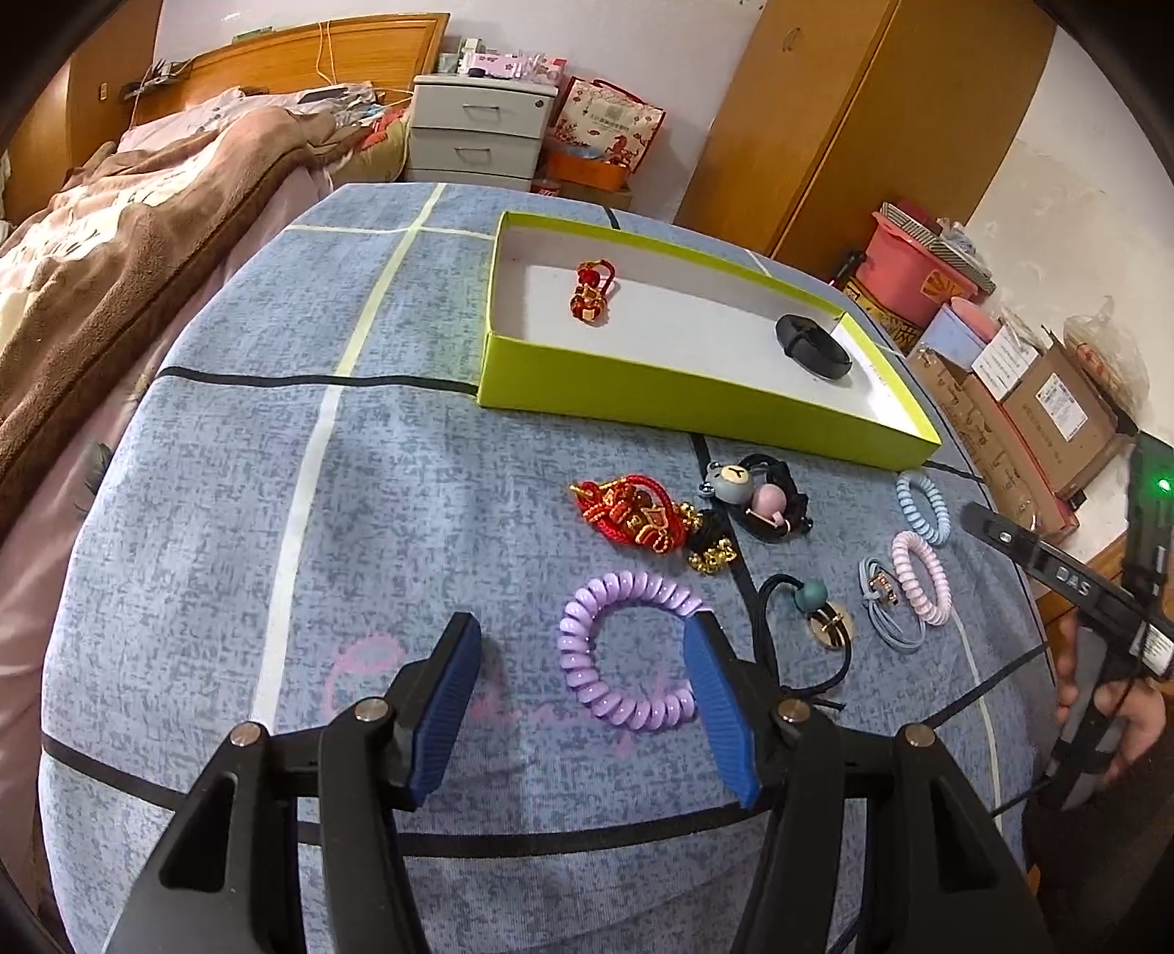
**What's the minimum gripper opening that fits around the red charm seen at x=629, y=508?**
I'd estimate 0.039 m.

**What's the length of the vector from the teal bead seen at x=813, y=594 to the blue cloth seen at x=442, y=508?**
~0.138 m

